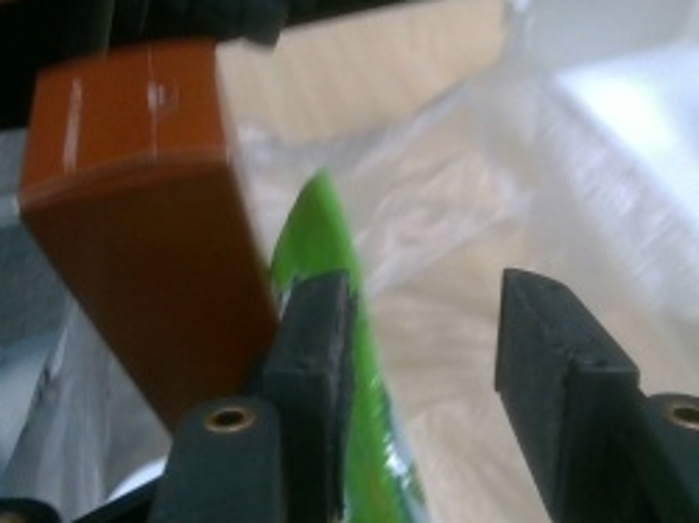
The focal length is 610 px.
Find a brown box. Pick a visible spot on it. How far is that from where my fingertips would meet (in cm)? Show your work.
Where the fingertips would meet: at (418, 315), depth ≈ 11.2 cm
Brown box: at (130, 202), depth ≈ 13.7 cm
Ahead = object depth - fingertip depth = 13.7 - 11.2 = 2.5 cm
Right of the fingertips ≈ -6.3 cm
Down from the fingertips ≈ -2.4 cm
Straight-line distance = sqrt(ahead^2 + right^2 + down^2) = sqrt(2.5^2 + (-6.3)^2 + (-2.4)^2) = 7.2 cm
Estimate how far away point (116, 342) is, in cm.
17.1
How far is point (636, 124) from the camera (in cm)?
42.9
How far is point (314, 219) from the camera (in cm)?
17.8
